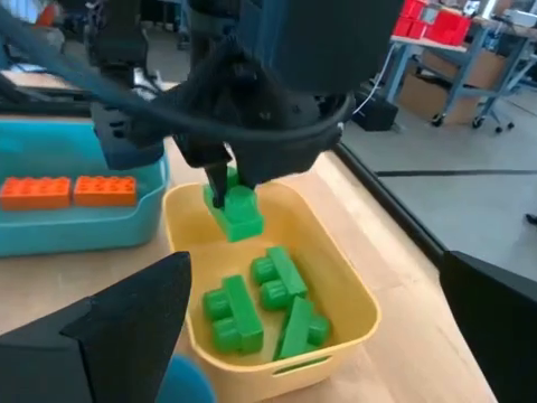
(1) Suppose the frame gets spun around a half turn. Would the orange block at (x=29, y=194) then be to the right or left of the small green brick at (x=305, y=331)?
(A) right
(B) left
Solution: A
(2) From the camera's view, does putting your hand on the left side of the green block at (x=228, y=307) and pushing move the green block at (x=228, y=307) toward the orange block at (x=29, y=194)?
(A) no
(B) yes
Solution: A
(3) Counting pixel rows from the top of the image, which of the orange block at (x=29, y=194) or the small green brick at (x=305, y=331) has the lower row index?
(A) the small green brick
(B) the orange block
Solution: B
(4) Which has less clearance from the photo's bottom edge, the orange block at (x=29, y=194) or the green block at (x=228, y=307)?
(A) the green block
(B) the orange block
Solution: A
